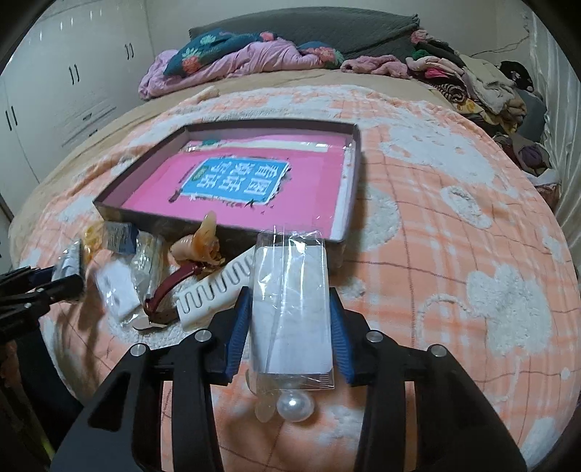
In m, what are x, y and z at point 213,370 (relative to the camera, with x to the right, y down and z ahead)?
(-0.025, 0.045, 0.063)

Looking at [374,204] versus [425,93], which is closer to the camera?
[374,204]

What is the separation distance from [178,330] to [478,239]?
0.289 meters

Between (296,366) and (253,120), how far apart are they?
33.8cm

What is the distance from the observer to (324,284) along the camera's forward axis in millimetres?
118

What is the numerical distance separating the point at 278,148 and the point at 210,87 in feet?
2.027

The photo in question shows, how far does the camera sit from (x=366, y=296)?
149 mm

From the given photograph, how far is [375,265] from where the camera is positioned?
0.163 m

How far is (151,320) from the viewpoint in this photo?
0.463ft

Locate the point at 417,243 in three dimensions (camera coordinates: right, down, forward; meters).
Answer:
(0.112, 0.004, 0.170)

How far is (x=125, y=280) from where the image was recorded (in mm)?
175

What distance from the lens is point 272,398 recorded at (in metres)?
0.100

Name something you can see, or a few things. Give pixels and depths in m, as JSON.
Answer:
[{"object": "dark shallow box", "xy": [354, 174], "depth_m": 0.204}, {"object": "dark red strap", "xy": [170, 287], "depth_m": 0.144}, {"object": "white comb-like clip", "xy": [214, 291], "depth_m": 0.135}, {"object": "pearl", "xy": [294, 406], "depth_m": 0.090}, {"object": "white card", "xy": [292, 316], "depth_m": 0.109}]

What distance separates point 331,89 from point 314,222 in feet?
1.999

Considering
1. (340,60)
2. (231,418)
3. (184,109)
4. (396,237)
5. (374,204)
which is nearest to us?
(231,418)

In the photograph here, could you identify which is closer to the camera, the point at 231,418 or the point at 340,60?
the point at 231,418

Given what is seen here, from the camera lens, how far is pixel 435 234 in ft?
0.571

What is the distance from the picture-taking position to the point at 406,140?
32.0 centimetres
